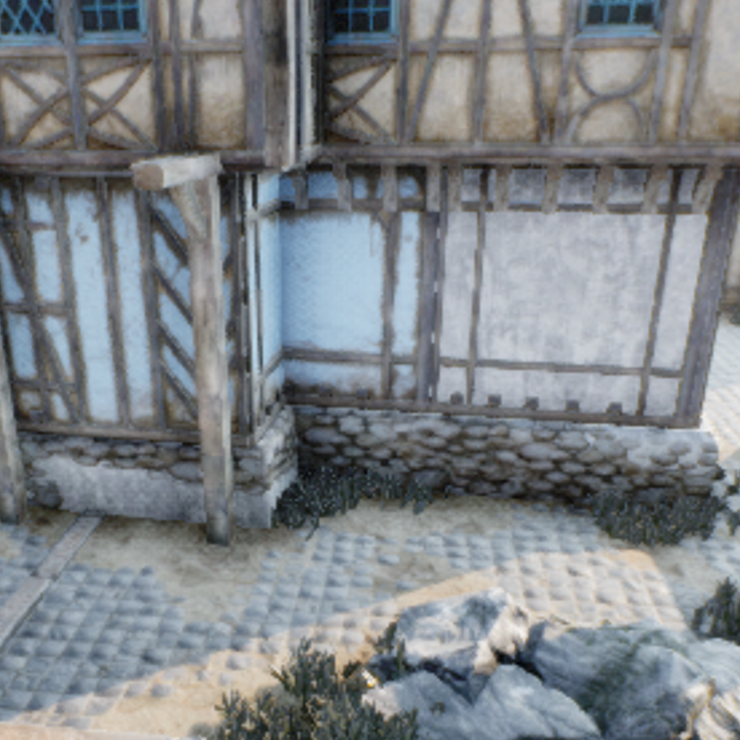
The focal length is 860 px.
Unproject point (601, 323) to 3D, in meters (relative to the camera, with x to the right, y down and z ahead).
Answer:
(2.60, -0.46, 10.20)

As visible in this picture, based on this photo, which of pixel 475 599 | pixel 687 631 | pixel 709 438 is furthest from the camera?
pixel 709 438

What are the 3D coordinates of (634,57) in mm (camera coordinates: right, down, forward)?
(2468, -2896, 8895)

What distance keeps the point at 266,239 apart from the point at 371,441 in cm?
279

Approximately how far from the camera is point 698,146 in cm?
897

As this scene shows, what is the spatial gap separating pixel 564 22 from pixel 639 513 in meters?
5.14

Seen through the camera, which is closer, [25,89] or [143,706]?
[143,706]

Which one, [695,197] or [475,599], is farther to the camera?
[695,197]

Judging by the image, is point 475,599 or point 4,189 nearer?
point 475,599

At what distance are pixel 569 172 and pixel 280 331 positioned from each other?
12.2ft

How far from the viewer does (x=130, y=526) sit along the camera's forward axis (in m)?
9.75

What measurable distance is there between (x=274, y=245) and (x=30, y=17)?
337 cm

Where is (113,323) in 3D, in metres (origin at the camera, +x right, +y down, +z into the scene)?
(-2.83, -0.47, 9.35)

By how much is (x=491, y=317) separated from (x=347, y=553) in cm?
327

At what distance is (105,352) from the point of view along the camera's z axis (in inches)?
374

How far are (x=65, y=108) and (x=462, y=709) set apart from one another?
6724mm

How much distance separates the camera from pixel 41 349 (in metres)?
9.59

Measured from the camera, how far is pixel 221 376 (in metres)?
8.84

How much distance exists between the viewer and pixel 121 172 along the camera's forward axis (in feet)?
29.1

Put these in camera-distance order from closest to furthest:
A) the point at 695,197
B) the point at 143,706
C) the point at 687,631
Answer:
the point at 143,706 < the point at 687,631 < the point at 695,197

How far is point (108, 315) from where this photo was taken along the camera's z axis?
30.8 feet

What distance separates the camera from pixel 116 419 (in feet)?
31.9

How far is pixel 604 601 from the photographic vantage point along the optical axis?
848cm
